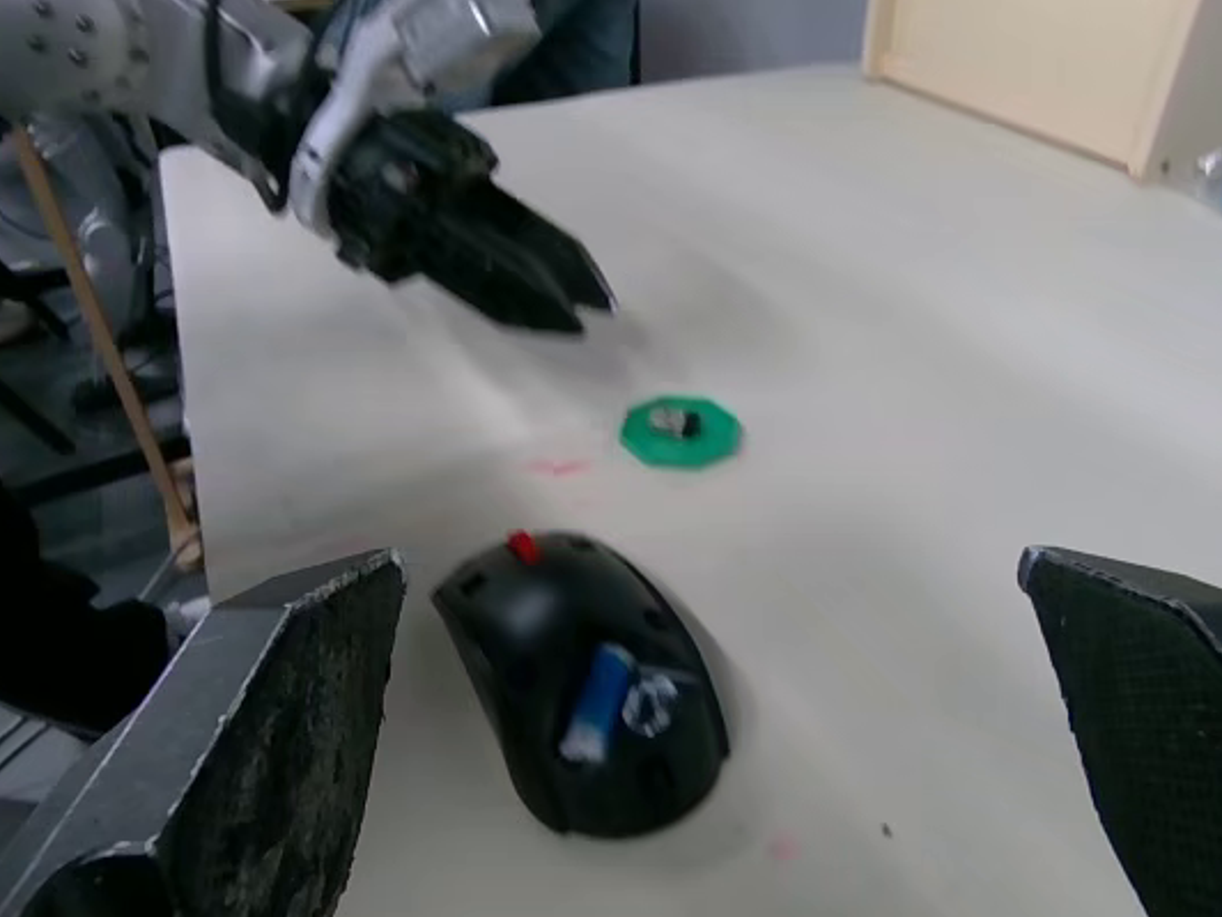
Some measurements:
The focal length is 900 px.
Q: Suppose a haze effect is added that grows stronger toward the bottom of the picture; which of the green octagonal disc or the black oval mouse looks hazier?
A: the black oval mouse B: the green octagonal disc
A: A
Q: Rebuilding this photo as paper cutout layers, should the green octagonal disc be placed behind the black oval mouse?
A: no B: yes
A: B
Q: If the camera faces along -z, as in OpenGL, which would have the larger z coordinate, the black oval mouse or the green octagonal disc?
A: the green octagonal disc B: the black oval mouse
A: B
